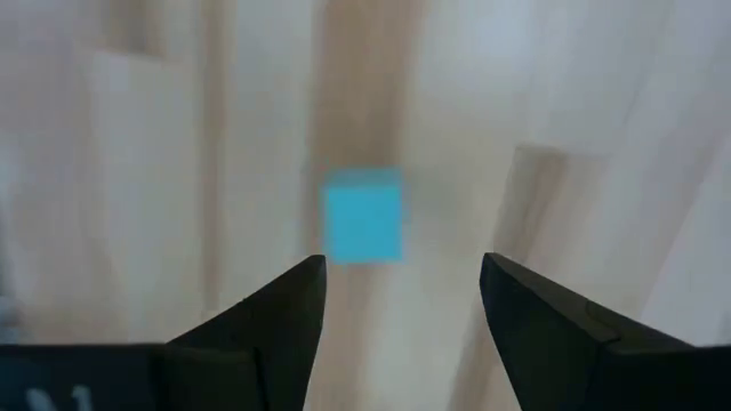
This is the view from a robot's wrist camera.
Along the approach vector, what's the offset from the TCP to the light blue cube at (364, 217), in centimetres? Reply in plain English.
The remaining forward travel before the fingers are even with the light blue cube at (364, 217) is 3.4 cm.
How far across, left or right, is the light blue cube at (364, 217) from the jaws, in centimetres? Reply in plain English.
To be in line with the light blue cube at (364, 217), the fingertips should slide 1.3 cm to the left.
